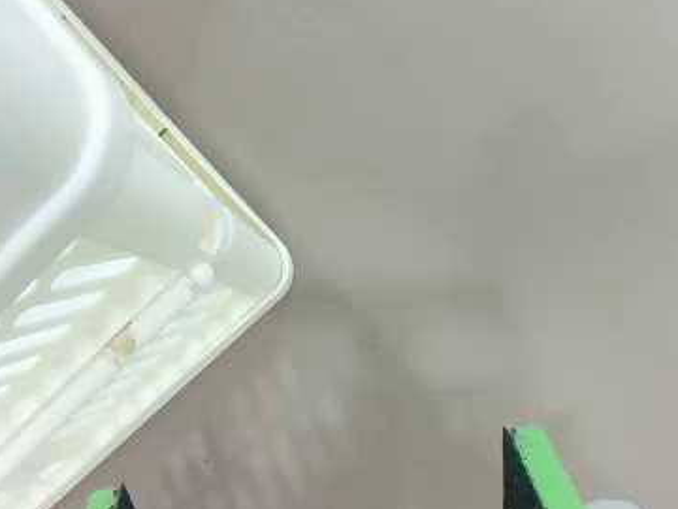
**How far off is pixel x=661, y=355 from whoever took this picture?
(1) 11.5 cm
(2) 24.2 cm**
2

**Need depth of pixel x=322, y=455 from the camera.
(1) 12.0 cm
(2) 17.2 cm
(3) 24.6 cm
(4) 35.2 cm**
3

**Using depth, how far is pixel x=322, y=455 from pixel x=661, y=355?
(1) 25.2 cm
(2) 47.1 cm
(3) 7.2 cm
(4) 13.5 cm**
4

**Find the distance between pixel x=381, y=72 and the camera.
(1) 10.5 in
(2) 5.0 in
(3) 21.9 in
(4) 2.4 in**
1

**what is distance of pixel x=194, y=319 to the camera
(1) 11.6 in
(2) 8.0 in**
2

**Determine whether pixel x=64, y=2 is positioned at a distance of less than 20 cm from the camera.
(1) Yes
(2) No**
2

